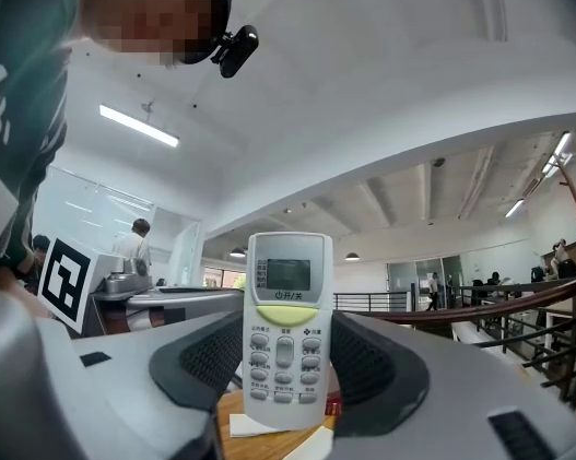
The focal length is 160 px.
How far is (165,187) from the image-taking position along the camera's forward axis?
278.9 cm

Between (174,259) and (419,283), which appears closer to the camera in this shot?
(174,259)

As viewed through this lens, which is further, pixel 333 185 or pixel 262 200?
pixel 262 200

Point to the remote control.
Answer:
[286,327]

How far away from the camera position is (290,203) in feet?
6.68

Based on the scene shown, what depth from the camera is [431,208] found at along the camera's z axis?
4.28 metres

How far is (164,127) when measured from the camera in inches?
92.40

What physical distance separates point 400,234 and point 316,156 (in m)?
5.46

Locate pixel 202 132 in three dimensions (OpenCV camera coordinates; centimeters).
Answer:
(-155.7, -178.7, 257.7)

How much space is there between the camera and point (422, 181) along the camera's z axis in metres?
3.43

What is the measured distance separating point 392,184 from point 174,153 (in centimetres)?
518.2

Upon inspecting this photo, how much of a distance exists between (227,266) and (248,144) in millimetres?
4584

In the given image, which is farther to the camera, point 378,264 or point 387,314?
point 378,264

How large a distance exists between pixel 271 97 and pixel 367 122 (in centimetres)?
162.9

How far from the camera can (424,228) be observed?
4.93m

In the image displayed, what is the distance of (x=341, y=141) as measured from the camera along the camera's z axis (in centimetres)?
154.3

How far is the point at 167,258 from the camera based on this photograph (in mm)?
2848

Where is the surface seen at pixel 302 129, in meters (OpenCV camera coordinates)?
(0.195, -1.369, 2.046)
